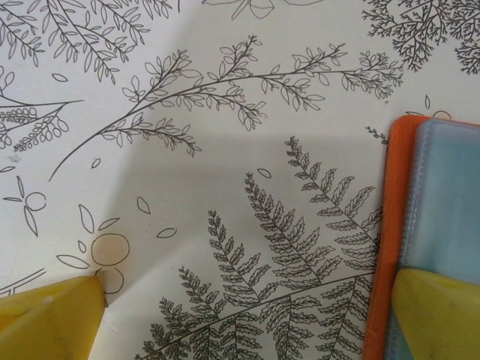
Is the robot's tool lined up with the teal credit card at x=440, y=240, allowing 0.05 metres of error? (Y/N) N
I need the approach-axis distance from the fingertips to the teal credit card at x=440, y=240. Ignoring sideways offset, the teal credit card at x=440, y=240 is ahead of the fingertips along the gripper's pointing direction by 0.006 metres.
